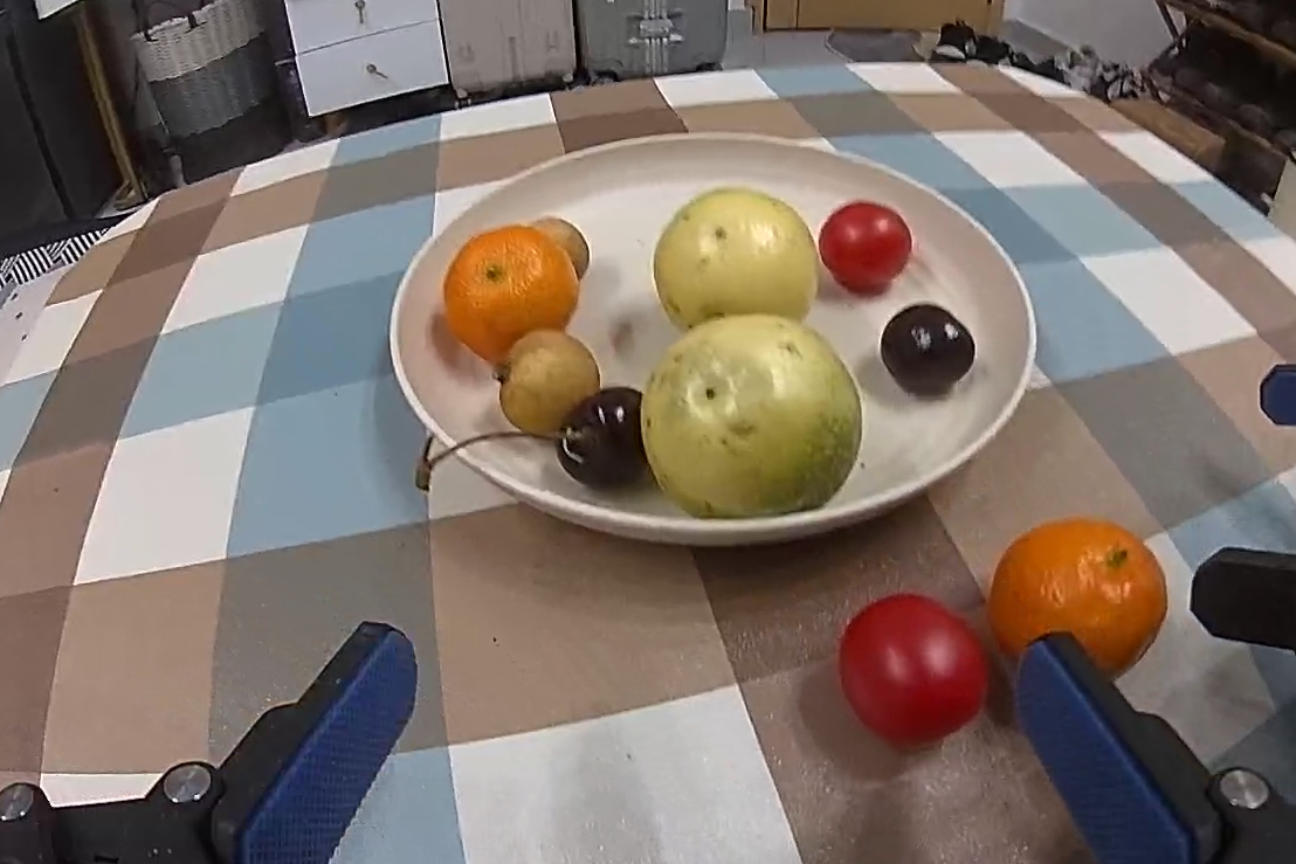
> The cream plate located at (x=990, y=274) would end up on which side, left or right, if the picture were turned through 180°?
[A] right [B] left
B
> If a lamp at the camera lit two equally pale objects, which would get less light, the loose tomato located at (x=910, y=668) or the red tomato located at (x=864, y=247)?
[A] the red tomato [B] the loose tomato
A
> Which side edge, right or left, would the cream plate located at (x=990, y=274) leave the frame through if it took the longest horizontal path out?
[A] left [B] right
A
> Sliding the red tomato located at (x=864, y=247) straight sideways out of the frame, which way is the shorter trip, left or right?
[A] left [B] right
B
